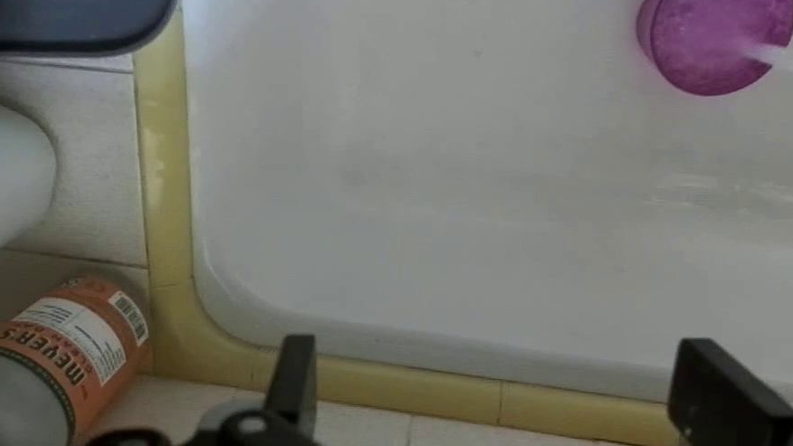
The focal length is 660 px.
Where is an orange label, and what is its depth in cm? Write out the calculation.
Location: (76, 335)
Endpoints: (27, 308), (125, 387)
Size in the image = sqrt((125 - 27)**2 + (387 - 308)**2) = 126 px
True size ~ 6.4 cm
Depth = focal length * true size / size in the image = 660 * 6.4 / 126 = 33.5 cm
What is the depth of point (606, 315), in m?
0.416
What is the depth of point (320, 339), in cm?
41.3
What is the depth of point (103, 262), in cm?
38.9
